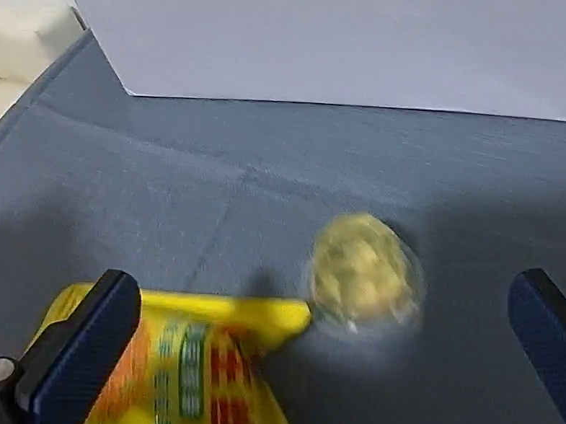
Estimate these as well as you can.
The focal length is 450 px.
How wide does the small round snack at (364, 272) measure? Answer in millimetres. 42 millimetres.
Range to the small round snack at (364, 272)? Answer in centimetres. 15.2 centimetres.
